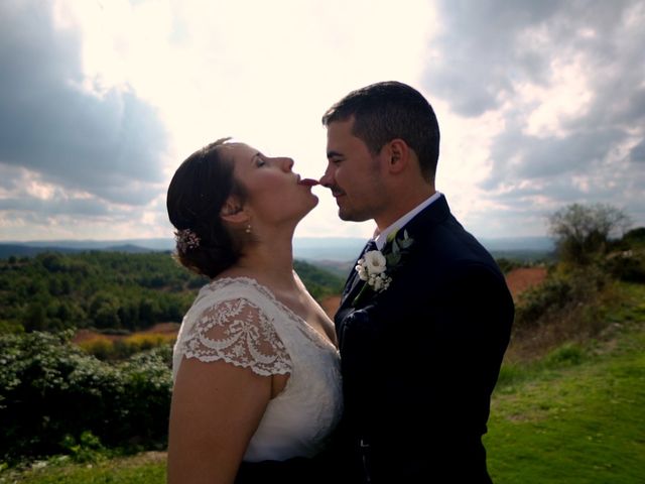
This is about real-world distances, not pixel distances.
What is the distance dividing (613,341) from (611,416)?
7.47m

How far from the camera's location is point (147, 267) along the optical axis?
67375mm

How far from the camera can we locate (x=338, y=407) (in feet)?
8.41

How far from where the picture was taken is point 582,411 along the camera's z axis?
725cm

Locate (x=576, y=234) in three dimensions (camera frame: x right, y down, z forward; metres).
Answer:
(16.28, -0.48, 32.75)

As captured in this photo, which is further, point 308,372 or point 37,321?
point 37,321

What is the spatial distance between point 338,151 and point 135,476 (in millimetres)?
6095

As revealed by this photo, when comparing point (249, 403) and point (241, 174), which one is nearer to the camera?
point (249, 403)

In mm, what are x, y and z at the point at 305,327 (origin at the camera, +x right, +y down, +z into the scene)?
(-84, 429, 2580)

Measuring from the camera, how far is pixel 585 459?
5438mm

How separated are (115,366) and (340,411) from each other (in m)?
10.0

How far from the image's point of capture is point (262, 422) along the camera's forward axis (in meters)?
2.41

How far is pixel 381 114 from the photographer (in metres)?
2.72

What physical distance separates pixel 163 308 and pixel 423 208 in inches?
1986

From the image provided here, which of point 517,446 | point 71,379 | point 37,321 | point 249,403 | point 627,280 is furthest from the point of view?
point 37,321

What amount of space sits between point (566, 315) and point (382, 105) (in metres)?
18.6

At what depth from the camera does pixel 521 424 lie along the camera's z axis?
6918mm

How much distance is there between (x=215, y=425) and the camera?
208 centimetres

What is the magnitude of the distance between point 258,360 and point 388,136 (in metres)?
1.34

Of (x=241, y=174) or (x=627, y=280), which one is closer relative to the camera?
(x=241, y=174)

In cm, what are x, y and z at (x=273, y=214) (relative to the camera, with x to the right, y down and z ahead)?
(-28, -16, 290)

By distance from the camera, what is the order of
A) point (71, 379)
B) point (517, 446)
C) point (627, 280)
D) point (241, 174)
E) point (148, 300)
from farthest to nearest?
point (148, 300), point (627, 280), point (71, 379), point (517, 446), point (241, 174)

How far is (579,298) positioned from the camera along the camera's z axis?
1998 centimetres
